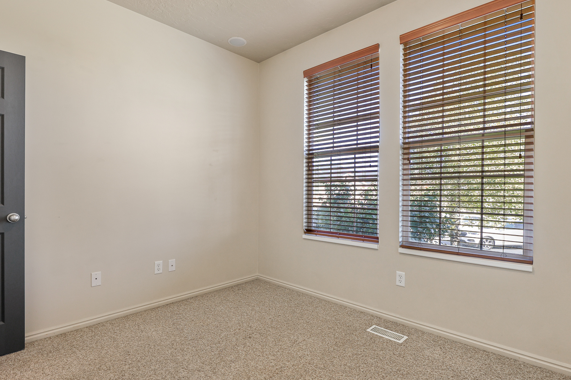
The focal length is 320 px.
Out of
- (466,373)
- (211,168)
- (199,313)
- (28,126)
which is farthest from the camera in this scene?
(211,168)

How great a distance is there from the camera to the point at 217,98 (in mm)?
3472

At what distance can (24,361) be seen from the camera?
196 centimetres

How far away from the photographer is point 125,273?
2.77 meters

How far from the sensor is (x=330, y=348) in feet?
7.10

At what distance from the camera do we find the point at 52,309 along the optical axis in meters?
2.36

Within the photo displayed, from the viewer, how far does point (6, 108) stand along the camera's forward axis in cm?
208

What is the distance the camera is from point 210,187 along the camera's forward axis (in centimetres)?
339

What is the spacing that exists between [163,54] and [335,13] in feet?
5.26

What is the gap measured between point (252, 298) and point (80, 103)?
7.40 feet

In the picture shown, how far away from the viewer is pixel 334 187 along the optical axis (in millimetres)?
3171

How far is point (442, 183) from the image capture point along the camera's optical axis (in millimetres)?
2404

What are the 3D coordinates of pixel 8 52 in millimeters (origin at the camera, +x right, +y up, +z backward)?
(-1829, 905, -2174)

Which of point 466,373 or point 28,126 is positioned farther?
point 28,126

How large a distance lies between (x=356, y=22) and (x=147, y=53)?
190cm

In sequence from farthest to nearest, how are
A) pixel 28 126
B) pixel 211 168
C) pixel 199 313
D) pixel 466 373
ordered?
pixel 211 168 > pixel 199 313 > pixel 28 126 > pixel 466 373

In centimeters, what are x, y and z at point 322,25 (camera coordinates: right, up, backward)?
(35, 154, -310)

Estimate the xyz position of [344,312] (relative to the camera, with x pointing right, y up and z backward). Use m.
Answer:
(0.53, -1.11, -2.83)

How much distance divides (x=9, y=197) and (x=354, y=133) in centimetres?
266

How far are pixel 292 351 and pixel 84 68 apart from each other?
2.65 meters

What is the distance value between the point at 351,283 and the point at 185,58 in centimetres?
270

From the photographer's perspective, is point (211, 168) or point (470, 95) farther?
point (211, 168)

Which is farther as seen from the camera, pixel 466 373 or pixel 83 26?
pixel 83 26
